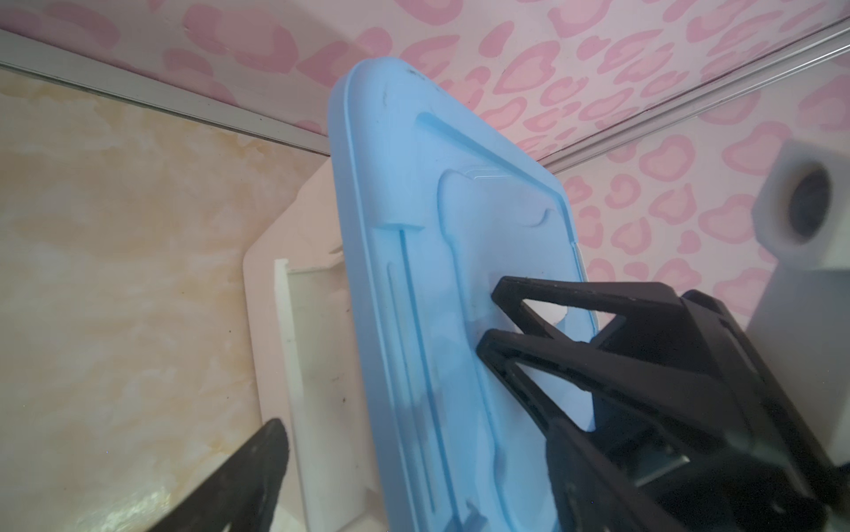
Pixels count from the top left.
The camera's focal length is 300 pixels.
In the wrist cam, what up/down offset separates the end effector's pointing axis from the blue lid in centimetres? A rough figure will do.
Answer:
Jog 4 cm up.
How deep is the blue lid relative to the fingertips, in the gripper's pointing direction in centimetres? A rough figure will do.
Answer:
8 cm forward.
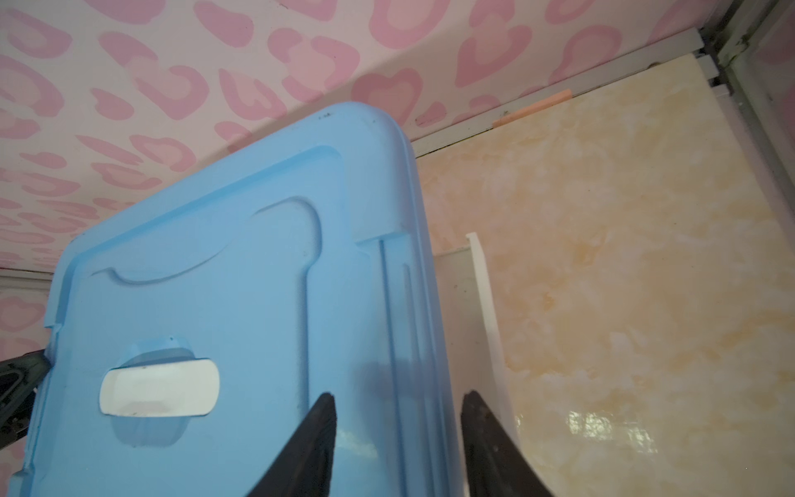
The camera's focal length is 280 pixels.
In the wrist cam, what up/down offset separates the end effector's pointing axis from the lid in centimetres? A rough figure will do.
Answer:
Jog 2 cm up.
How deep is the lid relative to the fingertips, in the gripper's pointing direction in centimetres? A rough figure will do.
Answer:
6 cm forward.
